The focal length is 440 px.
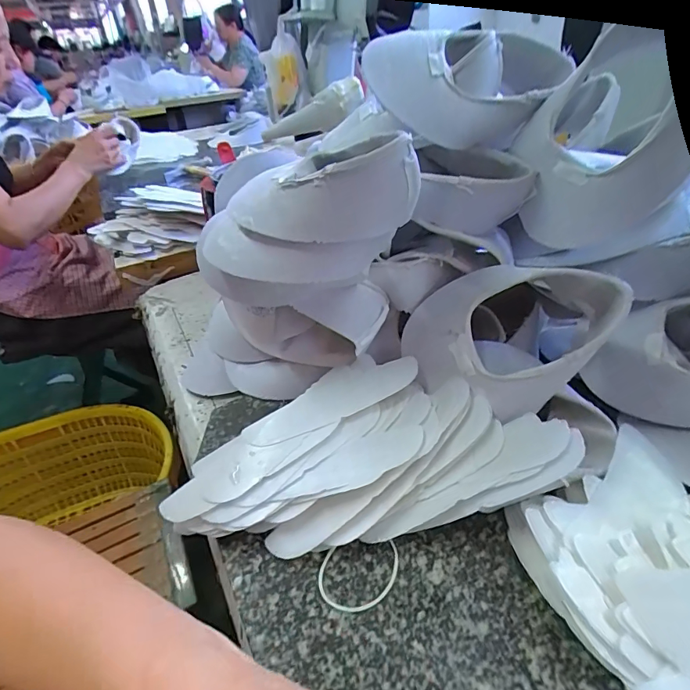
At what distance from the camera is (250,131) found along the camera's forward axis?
119.5 centimetres

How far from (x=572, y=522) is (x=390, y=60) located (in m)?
0.378

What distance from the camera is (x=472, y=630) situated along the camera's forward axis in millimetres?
274

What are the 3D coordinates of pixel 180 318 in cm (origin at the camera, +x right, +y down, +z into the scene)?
(-24.4, -4.0, 64.4)

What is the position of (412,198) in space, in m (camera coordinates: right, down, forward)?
(0.049, -0.107, 0.317)

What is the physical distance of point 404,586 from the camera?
299 millimetres

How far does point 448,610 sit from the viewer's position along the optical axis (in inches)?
11.18

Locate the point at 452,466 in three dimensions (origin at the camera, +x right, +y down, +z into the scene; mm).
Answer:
(81, 92, 328)

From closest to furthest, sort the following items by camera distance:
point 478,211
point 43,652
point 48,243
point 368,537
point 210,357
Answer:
point 43,652
point 368,537
point 478,211
point 210,357
point 48,243

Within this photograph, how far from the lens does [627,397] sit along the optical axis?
37.4 cm

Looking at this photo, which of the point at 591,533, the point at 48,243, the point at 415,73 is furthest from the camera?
the point at 48,243

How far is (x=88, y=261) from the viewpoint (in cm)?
114.0

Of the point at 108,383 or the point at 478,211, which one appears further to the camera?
the point at 108,383

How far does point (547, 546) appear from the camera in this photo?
282mm

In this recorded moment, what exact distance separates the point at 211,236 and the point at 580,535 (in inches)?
14.73

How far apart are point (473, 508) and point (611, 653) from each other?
0.337 feet

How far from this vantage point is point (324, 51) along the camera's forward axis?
1385 millimetres

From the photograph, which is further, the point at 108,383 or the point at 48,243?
the point at 108,383

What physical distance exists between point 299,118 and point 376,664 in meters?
0.747

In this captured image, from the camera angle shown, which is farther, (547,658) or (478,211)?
(478,211)

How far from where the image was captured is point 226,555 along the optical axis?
330 mm

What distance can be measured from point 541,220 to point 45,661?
0.425 metres

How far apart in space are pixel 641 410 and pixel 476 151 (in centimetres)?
26.3
